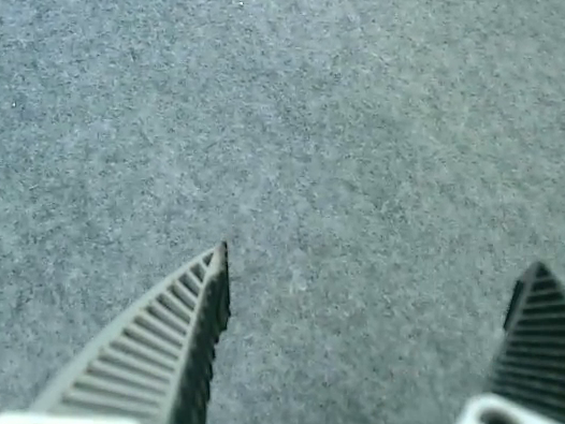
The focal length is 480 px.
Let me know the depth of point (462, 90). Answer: 12.6 in
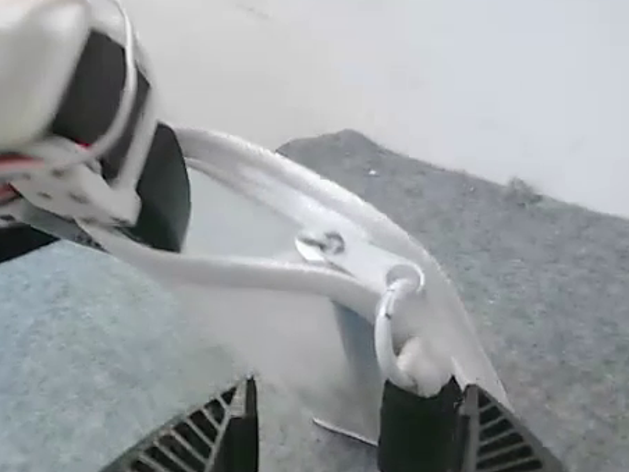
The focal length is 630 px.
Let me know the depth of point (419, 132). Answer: 25.4 in
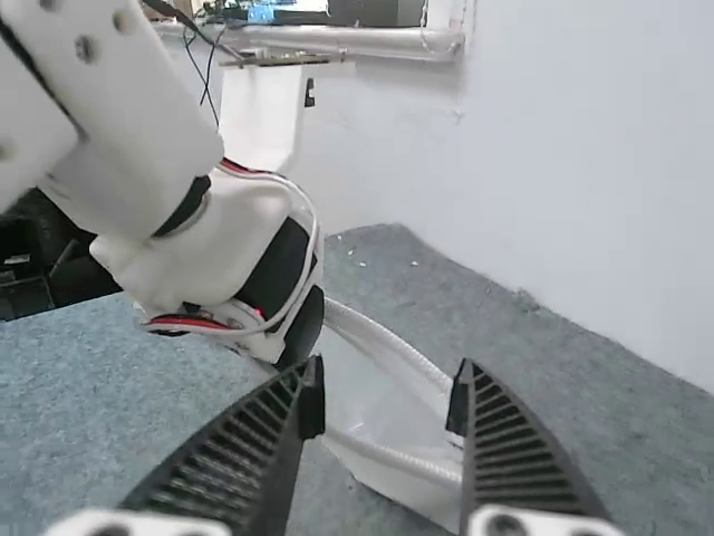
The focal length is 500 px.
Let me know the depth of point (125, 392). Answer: 17.6 in
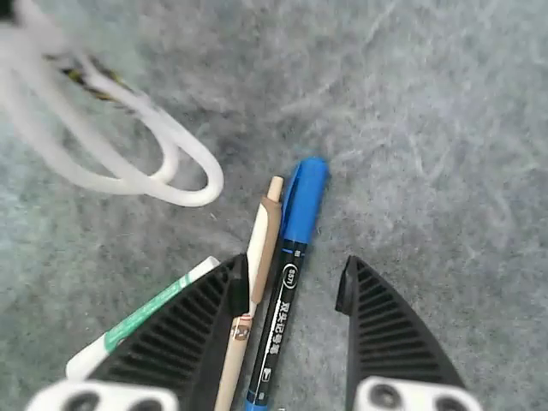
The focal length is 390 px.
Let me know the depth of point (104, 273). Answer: 7.6 in
